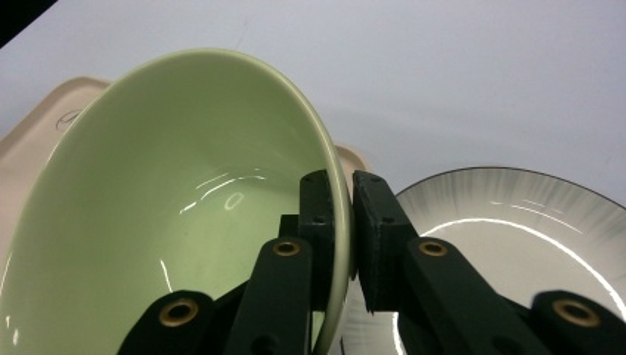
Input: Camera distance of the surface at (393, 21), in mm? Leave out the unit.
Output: 324
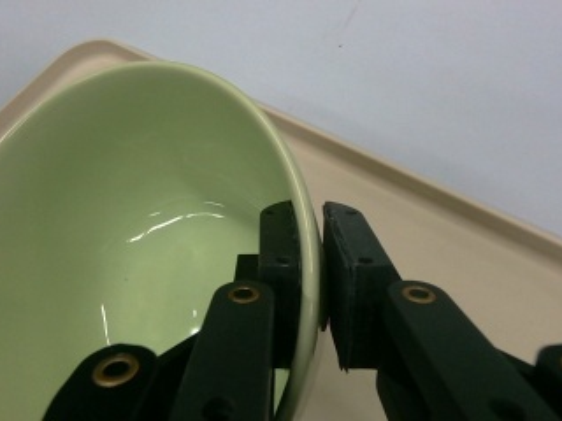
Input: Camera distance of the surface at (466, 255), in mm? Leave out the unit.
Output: 173
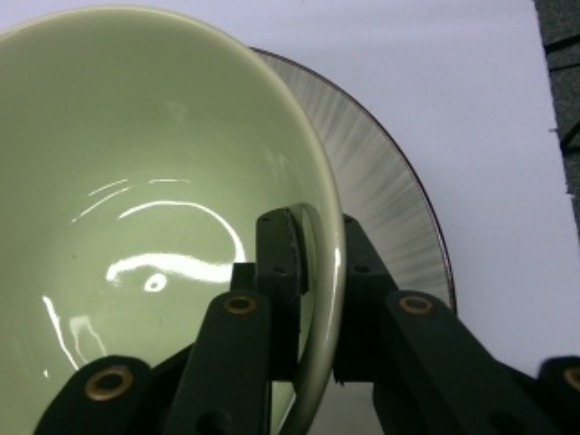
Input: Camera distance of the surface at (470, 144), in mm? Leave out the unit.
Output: 143
